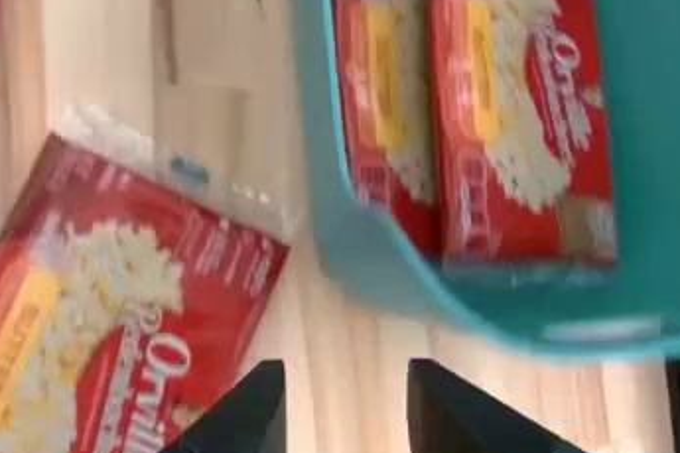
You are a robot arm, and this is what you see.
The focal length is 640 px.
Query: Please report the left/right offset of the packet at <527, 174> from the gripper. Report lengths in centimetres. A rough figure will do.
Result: right: 9
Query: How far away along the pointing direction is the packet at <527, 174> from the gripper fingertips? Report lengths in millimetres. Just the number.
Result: 183
